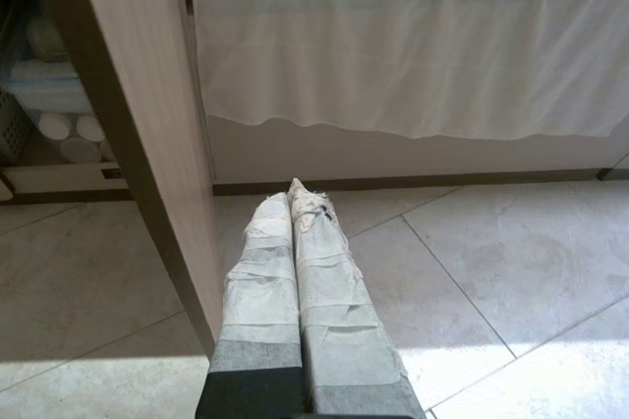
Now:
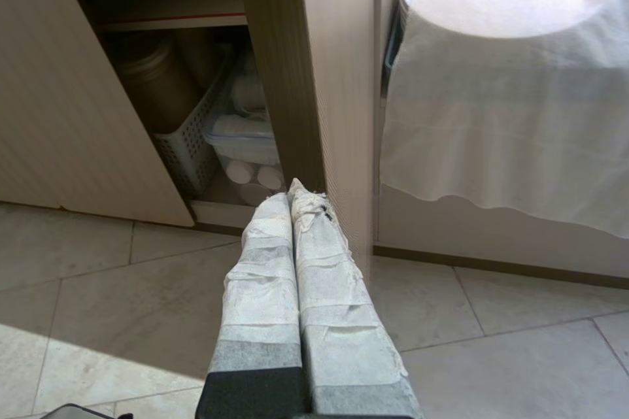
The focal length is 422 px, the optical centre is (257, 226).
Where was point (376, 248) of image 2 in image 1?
[215, 188]
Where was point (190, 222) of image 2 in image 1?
[7, 195]
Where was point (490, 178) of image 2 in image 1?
[303, 94]
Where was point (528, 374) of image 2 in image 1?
[362, 271]
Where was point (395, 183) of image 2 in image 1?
[219, 111]
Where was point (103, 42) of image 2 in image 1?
out of view
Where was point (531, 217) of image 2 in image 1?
[343, 130]
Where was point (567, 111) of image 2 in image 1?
[353, 18]
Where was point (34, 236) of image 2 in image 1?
out of view
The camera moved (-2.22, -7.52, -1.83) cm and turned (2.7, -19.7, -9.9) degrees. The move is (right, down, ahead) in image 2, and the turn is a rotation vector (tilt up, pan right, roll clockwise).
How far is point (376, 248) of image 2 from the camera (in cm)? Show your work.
Match in image 1: (215, 188)
Lens distortion: small
With the camera's turn undone = (215, 188) rotated by (-2.7, 19.7, 9.9) degrees = (367, 213)
Disparity in y = 213 - 248 = -35 px
Pixels from centre = 213 - 226 = -13 px
Depth = (focal length · move down - pixels from centre · move ahead) / disparity = (422 · (-7.52) - (-13) · (-1.83)) / (-35) = (-3173.44 - 23.79) / (-35) = -3197.23 / (-35) = 91.3 cm
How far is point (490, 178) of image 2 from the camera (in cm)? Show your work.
Match in image 1: (303, 94)
Lens distortion: small
With the camera's turn undone = (303, 94) rotated by (-2.7, 19.7, 9.9) degrees = (483, 126)
Disparity in y = 126 - 178 = -52 px
Pixels from centre = 126 - 226 = -100 px
Depth = (focal length · move down - pixels from centre · move ahead) / disparity = (422 · (-7.52) - (-100) · (-1.83)) / (-52) = (-3173.44 - 183) / (-52) = -3356.44 / (-52) = 64.5 cm
